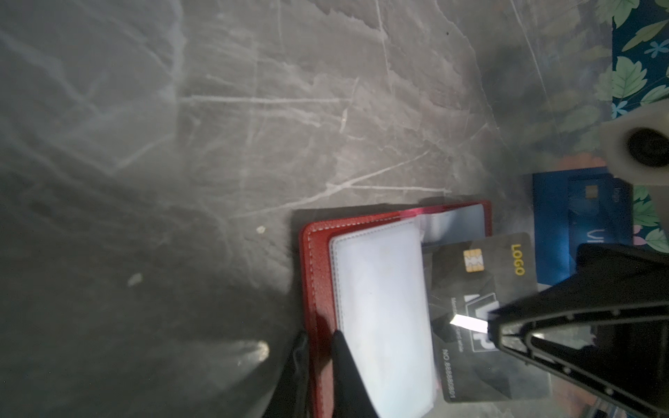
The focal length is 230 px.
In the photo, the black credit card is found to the right of the gripper.
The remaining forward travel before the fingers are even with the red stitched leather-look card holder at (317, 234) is 2 cm.
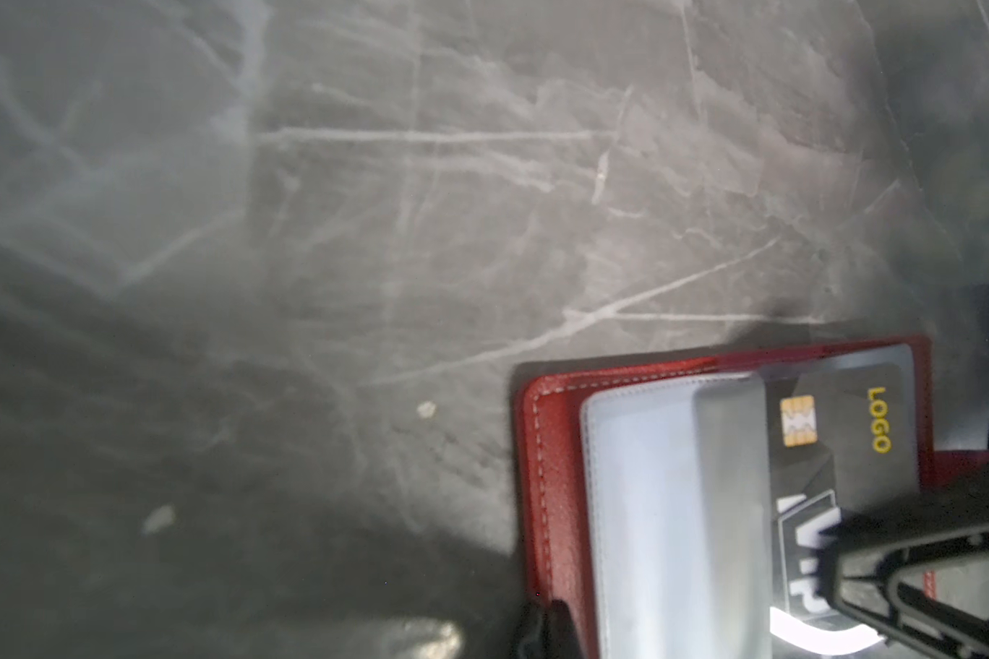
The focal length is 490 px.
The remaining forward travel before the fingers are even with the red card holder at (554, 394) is 2 cm.
